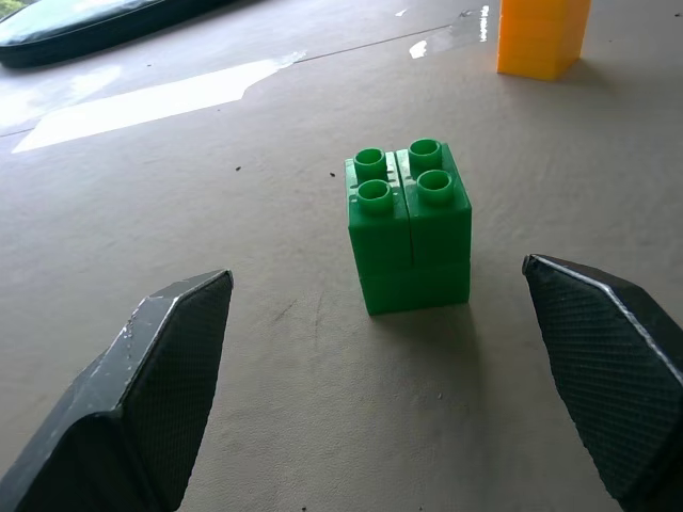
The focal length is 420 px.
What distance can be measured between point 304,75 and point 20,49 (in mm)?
379

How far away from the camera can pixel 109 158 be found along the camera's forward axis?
0.266 meters

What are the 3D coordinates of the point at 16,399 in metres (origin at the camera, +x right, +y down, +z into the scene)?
(-0.116, 0.051, 0.148)

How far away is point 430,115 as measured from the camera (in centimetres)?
21.6

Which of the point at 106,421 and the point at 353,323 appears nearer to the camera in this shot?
the point at 106,421

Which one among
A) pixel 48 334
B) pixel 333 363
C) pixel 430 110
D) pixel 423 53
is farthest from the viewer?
pixel 423 53

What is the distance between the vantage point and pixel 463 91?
227 millimetres

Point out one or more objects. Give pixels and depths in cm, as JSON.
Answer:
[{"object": "green cube", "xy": [409, 226], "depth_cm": 11.3}, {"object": "yellow cube", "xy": [541, 36], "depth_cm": 20.7}]

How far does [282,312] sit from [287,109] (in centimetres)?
16.0

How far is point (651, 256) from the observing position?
127 mm

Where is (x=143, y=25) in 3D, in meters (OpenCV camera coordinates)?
(-0.213, -0.251, 0.445)

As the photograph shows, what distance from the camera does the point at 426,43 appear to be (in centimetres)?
29.4

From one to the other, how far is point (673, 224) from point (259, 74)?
0.281 meters

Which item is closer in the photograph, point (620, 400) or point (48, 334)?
point (620, 400)

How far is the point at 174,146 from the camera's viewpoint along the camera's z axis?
0.258 meters

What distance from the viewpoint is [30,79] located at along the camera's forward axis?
43.8 cm

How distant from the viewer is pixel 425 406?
0.368ft

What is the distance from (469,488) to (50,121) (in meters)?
0.402
